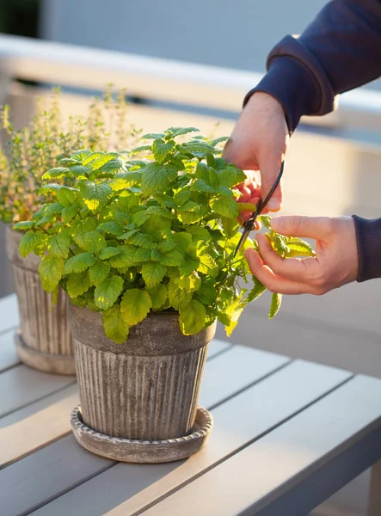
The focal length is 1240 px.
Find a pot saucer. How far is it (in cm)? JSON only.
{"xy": [143, 445], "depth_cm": 152.0}
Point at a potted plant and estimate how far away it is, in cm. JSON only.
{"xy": [146, 287], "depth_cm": 143.8}
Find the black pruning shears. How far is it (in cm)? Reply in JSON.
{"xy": [257, 212], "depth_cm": 156.7}
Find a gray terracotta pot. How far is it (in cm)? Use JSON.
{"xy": [39, 316], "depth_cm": 174.8}
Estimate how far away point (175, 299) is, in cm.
143.5
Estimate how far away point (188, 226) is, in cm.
147.2
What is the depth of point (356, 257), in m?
1.52
